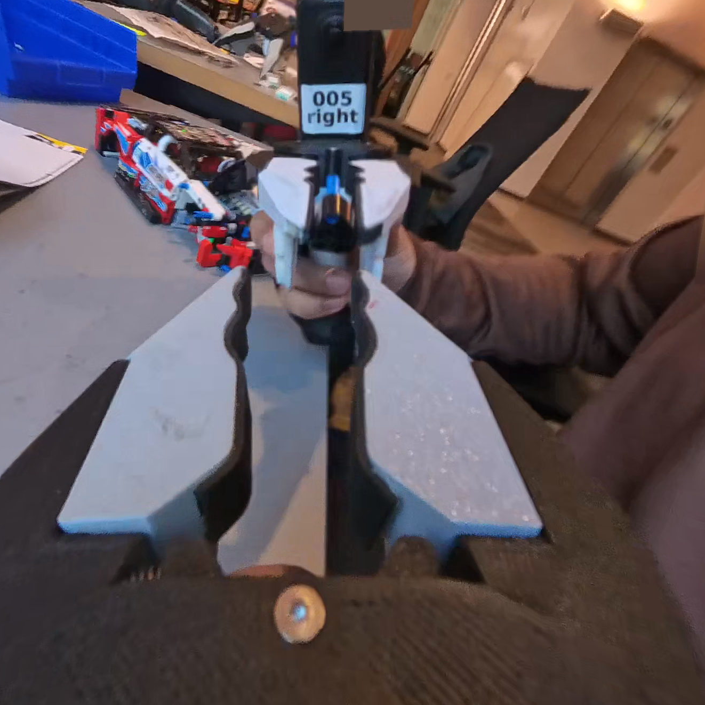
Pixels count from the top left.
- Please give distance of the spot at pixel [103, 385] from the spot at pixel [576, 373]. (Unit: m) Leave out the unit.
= 0.507
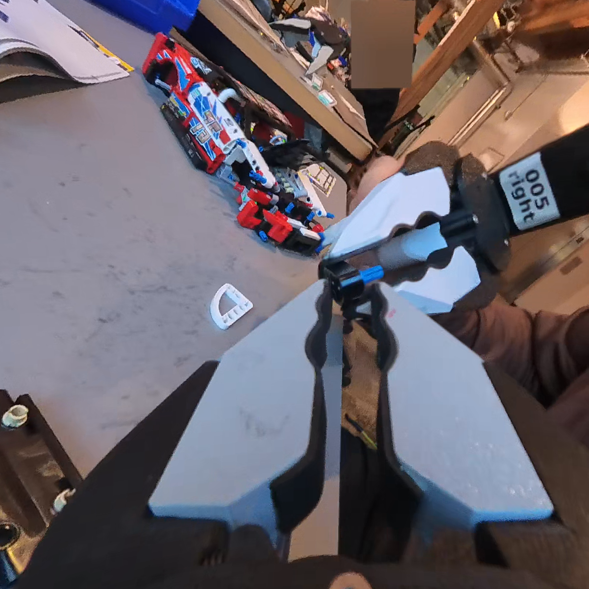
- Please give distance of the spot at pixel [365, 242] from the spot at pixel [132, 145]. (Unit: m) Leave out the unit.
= 0.265
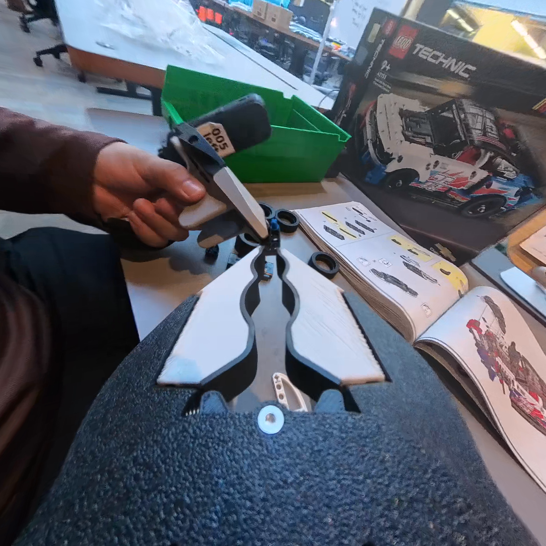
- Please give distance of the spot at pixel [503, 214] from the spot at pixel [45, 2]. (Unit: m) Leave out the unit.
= 4.369
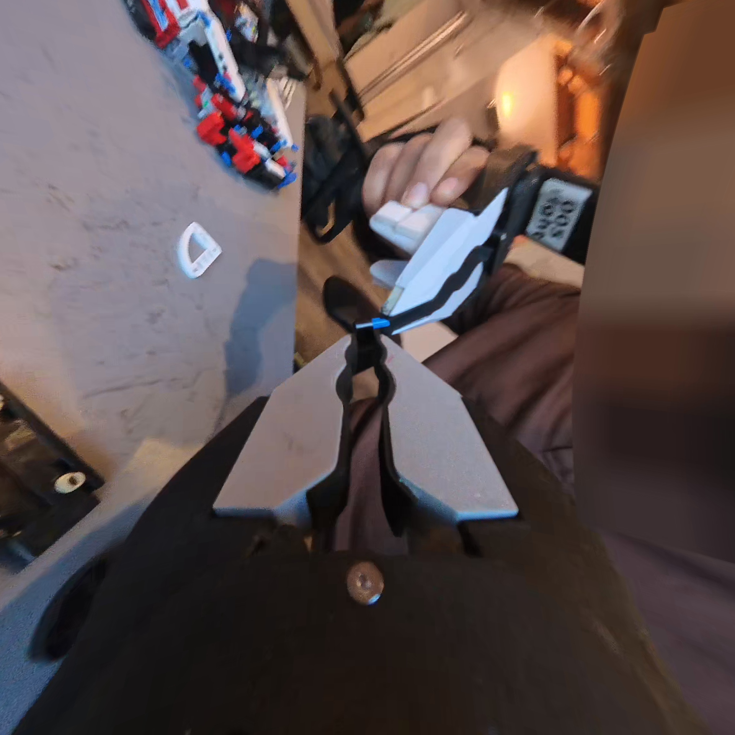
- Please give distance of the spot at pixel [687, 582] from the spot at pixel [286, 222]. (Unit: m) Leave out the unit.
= 0.451
